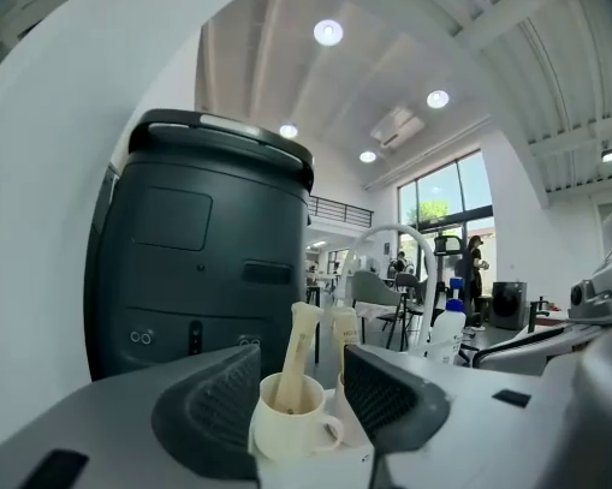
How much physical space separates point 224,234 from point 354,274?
4.454 feet

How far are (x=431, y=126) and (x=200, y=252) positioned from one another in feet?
20.785

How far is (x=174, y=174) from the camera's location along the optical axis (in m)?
0.328

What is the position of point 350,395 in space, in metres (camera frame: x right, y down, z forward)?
(0.024, 0.079, 0.075)

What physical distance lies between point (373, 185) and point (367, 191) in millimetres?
332

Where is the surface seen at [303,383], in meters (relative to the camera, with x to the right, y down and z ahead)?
(-0.002, 0.183, 0.200)

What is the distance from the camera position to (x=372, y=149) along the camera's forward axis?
5658 millimetres

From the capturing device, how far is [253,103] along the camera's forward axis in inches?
174.25

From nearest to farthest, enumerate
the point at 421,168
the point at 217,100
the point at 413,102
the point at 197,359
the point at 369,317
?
the point at 197,359, the point at 369,317, the point at 413,102, the point at 217,100, the point at 421,168

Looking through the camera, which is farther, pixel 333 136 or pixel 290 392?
pixel 333 136

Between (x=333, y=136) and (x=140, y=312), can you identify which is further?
(x=333, y=136)

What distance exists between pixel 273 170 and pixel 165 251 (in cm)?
30.8

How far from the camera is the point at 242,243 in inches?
14.86

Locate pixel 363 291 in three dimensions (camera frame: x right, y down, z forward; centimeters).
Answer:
(49.2, 39.5, 147.0)

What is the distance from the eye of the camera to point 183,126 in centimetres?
29.7

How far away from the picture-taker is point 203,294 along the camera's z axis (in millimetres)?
327

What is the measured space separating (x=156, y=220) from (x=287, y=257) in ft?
0.985

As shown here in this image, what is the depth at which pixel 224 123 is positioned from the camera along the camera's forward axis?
12.62 inches

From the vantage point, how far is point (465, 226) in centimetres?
400.2

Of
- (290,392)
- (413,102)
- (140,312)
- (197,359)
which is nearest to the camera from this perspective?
(197,359)

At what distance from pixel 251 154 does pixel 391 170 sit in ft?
21.159

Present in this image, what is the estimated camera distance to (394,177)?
5956mm

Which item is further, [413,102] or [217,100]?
[217,100]
